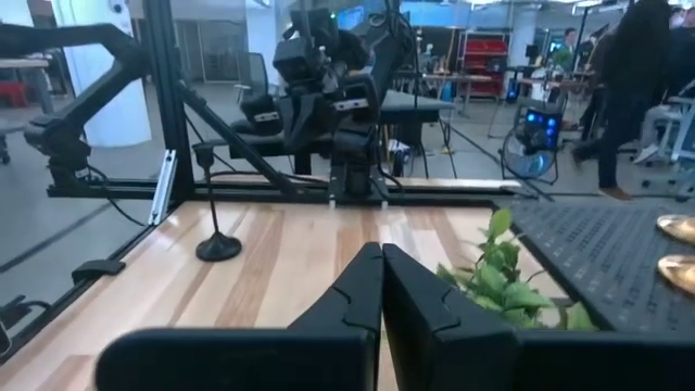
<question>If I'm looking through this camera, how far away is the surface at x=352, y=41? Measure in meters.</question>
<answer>0.567 m</answer>
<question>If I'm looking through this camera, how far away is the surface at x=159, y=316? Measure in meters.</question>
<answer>0.402 m</answer>
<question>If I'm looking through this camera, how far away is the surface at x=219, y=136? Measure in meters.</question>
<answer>0.734 m</answer>
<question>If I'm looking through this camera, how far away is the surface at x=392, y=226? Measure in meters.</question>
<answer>0.630 m</answer>
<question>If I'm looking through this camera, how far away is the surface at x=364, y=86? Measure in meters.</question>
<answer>0.505 m</answer>
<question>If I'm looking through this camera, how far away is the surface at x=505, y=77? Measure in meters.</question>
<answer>4.588 m</answer>
